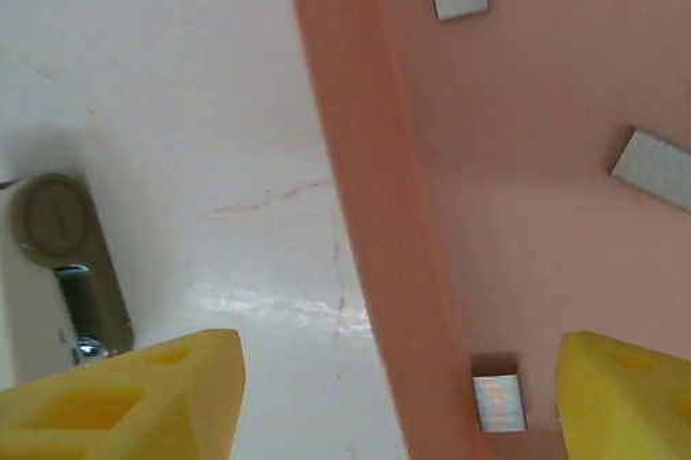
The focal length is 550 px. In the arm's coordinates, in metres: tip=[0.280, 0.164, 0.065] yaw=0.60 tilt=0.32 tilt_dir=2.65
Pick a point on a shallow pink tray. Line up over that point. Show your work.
Shallow pink tray: pixel (368, 245)
Going straight down, the gripper lands at: (413, 306)
Error right in the image: about -0.008 m
Error up in the image: about 0.015 m
Image right, in the arm's axes = (cos(yaw), sin(yaw)) = (cos(0.60), sin(0.60)) = (0.825, 0.565)
Image up, in the arm's axes = (-sin(yaw), cos(yaw)) = (-0.565, 0.825)
Move = error right * image right + error up * image up = -0.008 * (0.825, 0.565) + 0.015 * (-0.565, 0.825) = (-0.015, 0.008) m
Target = tip + move = (0.280, 0.164) + (-0.015, 0.008) = (0.265, 0.172) m
Length of the move = sqrt((-0.015)^2 + 0.008^2) = 0.017 m
Lined up before moving (within 0.02 m)? 0.017 < 0.02, so yes
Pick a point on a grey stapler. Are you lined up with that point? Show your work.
Grey stapler: pixel (71, 259)
Going straight down, the gripper lands at: (413, 306)
Error right in the image: about -0.099 m
Error up in the image: about -0.005 m (as if seen from straight overhead; perspective puts the point's pixel above the landing spot)
Image right, in the arm's axes = (cos(yaw), sin(yaw)) = (cos(0.60), sin(0.60)) = (0.825, 0.565)
Image up, in the arm's axes = (-sin(yaw), cos(yaw)) = (-0.565, 0.825)
Move = error right * image right + error up * image up = -0.099 * (0.825, 0.565) + (-0.005) * (-0.565, 0.825) = (-0.079, -0.060) m
Target = tip + move = (0.280, 0.164) + (-0.079, -0.060) = (0.201, 0.104) m
Length of the move = sqrt((-0.079)^2 + (-0.060)^2) = 0.099 m
Lined up (within 0.02 m)? 0.099 >= 0.02, so no
